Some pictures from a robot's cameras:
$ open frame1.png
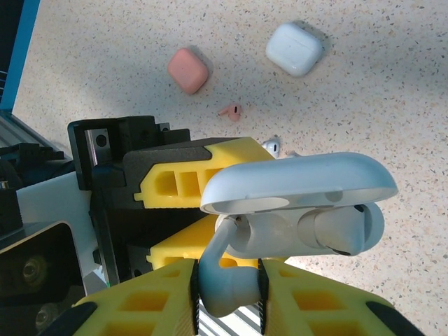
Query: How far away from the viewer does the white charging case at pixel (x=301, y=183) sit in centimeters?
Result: 7.8 centimetres
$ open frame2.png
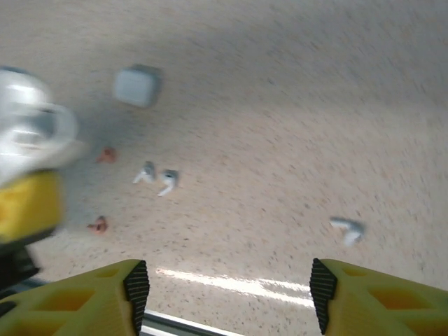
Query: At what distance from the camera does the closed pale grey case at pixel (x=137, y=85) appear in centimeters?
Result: 34.4 centimetres
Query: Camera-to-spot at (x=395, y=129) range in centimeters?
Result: 26.5 centimetres
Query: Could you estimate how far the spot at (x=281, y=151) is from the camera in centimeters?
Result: 30.1 centimetres
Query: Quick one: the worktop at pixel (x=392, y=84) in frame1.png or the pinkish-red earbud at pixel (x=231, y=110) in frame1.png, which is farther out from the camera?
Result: The pinkish-red earbud
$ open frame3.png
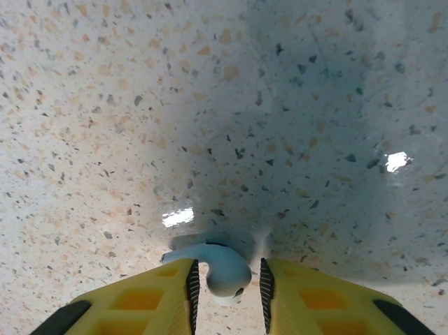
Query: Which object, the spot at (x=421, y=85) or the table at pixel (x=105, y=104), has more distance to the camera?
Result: The table at pixel (x=105, y=104)
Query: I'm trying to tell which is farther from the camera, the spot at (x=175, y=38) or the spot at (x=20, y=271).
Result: The spot at (x=20, y=271)
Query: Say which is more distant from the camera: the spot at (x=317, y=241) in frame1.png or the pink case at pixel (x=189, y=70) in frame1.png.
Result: The pink case at pixel (x=189, y=70) in frame1.png
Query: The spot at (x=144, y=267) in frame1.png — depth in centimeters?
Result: 13.0 centimetres
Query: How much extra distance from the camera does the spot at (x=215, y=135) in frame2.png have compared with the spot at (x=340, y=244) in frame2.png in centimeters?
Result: 4.9 centimetres
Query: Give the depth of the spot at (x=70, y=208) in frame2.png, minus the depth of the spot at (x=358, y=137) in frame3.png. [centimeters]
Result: 32.5 centimetres
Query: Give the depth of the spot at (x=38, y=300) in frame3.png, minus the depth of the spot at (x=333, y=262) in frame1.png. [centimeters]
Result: -15.4 centimetres
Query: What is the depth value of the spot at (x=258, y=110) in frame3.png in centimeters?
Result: 7.4 centimetres
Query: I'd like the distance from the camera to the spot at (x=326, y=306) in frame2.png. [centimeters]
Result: 8.0 centimetres
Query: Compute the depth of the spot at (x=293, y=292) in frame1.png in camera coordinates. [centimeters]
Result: 6.8 centimetres
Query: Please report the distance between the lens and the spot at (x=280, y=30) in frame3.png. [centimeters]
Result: 6.5 centimetres
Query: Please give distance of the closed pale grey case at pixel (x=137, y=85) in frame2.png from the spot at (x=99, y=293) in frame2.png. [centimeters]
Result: 32.0 centimetres
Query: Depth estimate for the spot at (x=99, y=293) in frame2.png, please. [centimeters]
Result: 6.6 centimetres
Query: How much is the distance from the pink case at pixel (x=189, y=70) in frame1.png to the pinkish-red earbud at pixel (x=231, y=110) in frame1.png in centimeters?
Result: 8.1 centimetres
